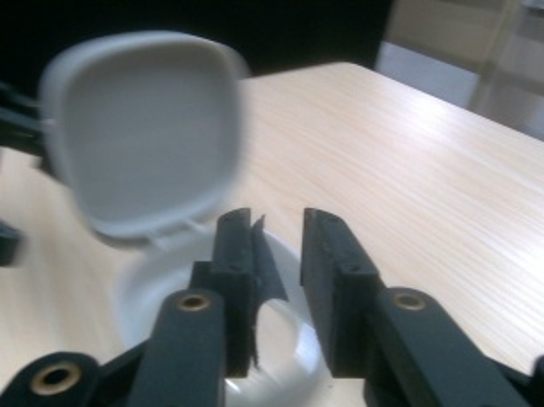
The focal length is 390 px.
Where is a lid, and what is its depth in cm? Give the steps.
Position in the image: (141, 100)
Edges: (141, 32), (141, 237)
Size in the image = 237 − 32 = 205 px
Real size ≈ 7.8 cm
Depth = focal length × real size / size in the image = 390 × 7.8 / 205 = 14.8 cm
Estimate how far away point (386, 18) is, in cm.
126.0
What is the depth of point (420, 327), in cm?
6.3
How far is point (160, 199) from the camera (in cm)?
16.3
